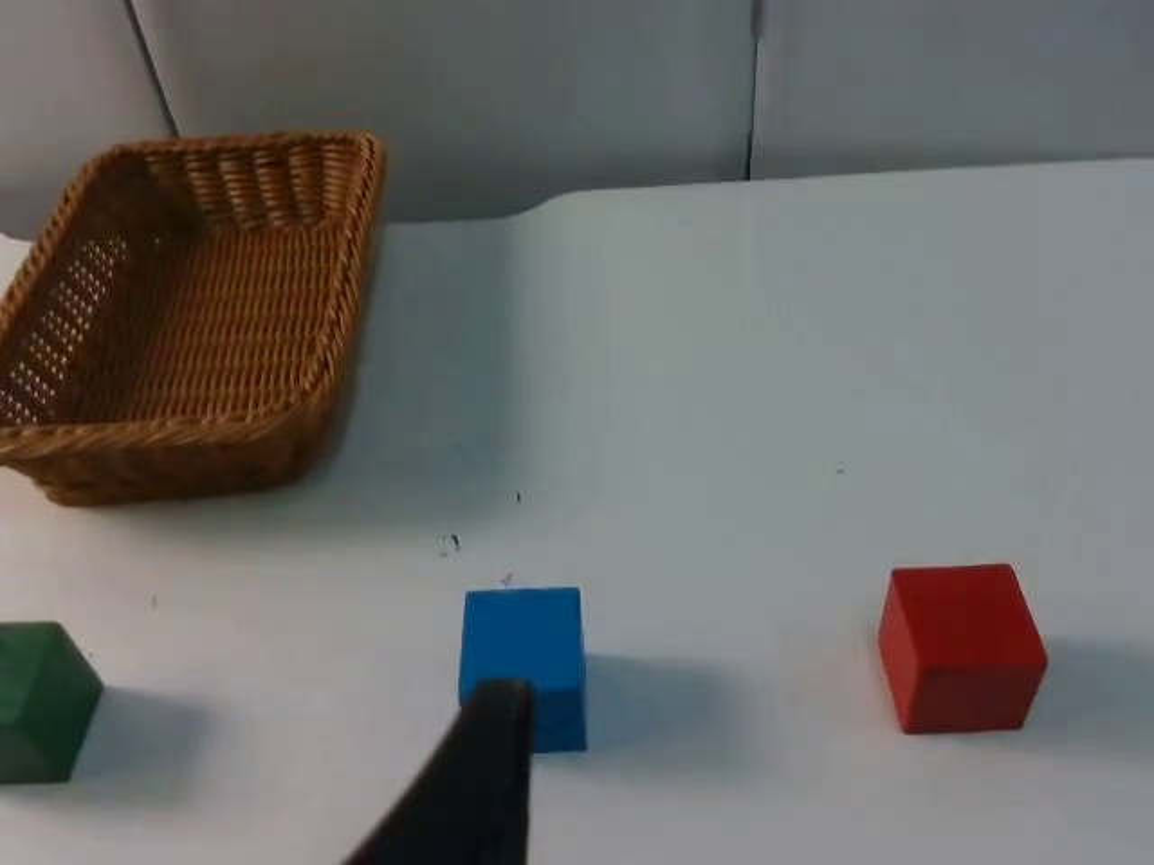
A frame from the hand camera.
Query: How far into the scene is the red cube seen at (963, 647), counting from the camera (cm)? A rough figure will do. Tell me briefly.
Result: 43 centimetres.
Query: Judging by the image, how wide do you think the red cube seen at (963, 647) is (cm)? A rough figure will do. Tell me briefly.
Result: I'd estimate 7 centimetres.
